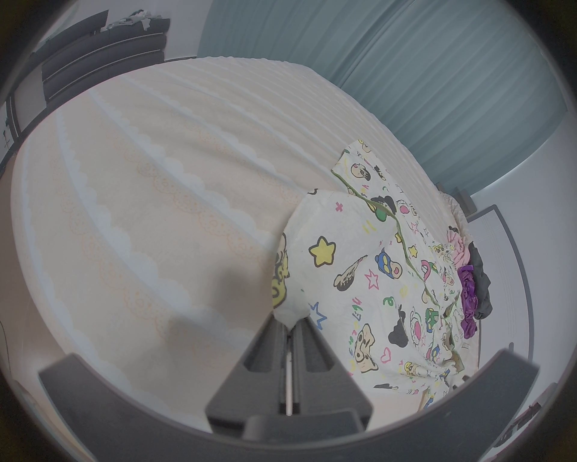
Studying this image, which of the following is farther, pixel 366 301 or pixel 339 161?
pixel 339 161

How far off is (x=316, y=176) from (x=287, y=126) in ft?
0.378

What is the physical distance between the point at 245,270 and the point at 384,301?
0.164 meters

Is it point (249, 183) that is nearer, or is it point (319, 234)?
point (319, 234)

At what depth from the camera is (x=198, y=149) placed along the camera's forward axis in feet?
0.453

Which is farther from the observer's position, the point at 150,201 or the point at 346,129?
the point at 346,129

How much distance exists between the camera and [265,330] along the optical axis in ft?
0.218

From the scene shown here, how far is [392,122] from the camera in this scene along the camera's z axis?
98.8 centimetres

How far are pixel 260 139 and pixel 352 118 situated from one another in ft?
1.607

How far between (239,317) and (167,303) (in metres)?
0.050

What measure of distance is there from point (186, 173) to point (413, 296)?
341mm

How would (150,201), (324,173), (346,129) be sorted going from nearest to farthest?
(150,201) < (324,173) < (346,129)

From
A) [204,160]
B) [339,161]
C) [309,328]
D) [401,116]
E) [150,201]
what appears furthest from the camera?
[401,116]

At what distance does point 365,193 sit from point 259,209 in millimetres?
190

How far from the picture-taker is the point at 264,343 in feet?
0.191

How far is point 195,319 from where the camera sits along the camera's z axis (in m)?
0.085

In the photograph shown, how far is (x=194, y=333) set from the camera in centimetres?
8.0

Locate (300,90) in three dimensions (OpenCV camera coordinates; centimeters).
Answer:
(4.1, -44.0, 38.3)

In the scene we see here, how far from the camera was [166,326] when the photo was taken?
2.92 inches

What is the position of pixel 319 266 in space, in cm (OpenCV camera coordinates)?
(2.3, 2.6, 11.1)

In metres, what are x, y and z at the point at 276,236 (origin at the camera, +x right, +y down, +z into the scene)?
(-0.010, 0.005, 0.137)

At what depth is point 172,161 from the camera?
121 millimetres

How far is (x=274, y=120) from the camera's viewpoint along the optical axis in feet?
0.739
